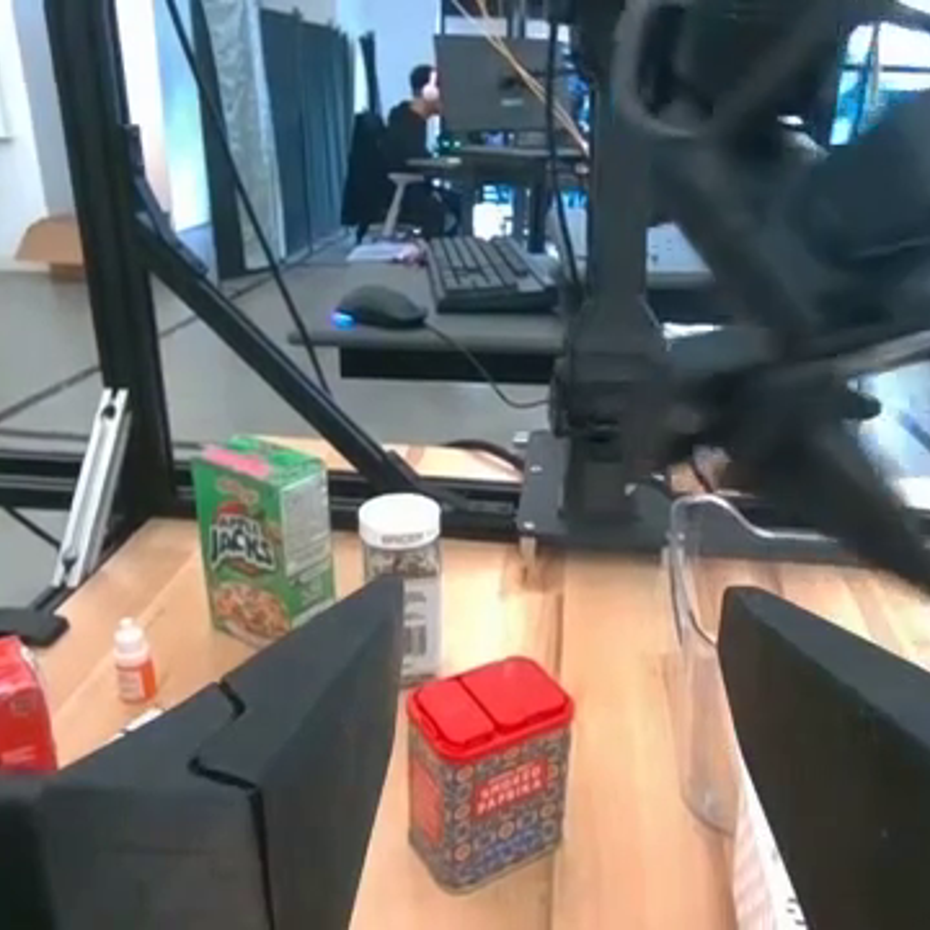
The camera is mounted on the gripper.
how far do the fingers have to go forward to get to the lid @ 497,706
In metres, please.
0.202 metres

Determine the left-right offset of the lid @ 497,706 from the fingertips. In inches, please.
left by 0.5 inches

